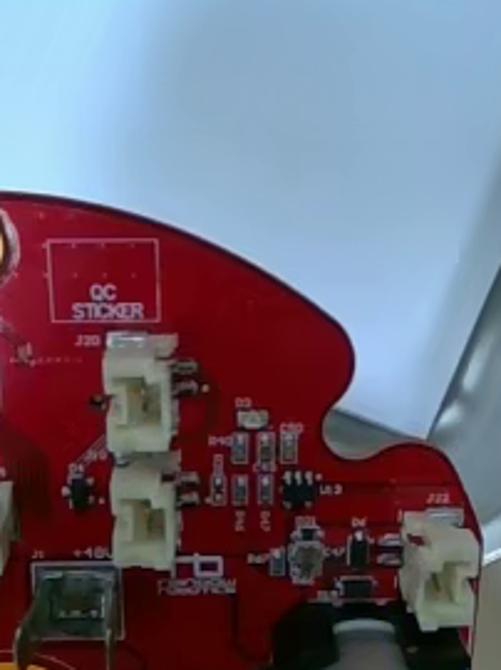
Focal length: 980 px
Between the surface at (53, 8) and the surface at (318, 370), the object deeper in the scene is the surface at (53, 8).
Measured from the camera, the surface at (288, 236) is 207 mm away.
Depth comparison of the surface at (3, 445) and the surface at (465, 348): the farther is the surface at (465, 348).
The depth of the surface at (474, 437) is 210 mm.
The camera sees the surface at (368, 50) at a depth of 200 mm.
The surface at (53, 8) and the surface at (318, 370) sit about 132 mm from each other.
